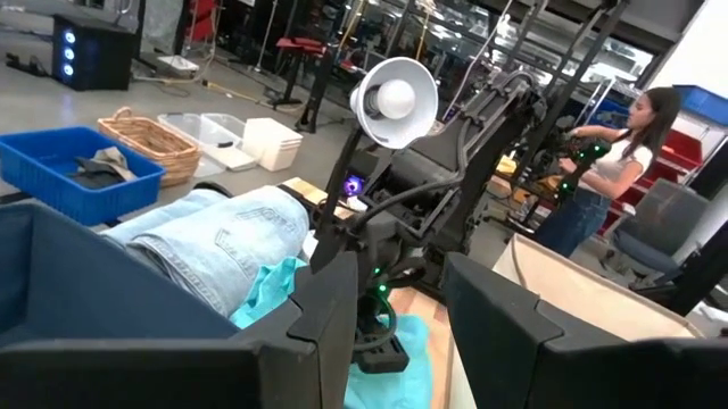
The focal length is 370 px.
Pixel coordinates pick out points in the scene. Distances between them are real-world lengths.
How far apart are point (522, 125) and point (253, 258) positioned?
0.43 m

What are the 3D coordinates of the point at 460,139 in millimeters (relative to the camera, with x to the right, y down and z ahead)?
(100, -76, 399)

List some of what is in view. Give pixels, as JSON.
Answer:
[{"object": "person", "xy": [620, 170]}]

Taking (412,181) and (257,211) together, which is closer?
(412,181)

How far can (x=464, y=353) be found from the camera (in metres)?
0.09

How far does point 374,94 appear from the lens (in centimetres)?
62.4

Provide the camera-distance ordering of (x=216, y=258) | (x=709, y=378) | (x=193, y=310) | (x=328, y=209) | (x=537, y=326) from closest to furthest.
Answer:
(x=709, y=378) → (x=537, y=326) → (x=193, y=310) → (x=216, y=258) → (x=328, y=209)

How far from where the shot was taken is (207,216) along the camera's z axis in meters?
0.55

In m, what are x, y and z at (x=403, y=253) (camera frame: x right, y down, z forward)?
(0.035, 0.044, 0.361)

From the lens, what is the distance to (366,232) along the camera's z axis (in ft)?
1.06

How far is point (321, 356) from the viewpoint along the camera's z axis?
6.1cm

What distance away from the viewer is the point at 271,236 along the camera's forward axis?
0.60 meters

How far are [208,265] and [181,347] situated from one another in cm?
46.2

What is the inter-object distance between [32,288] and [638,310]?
2.756ft

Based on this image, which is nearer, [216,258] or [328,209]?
[216,258]

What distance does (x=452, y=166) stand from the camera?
0.38 meters

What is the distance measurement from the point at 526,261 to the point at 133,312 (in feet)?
1.89

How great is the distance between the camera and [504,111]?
433 mm
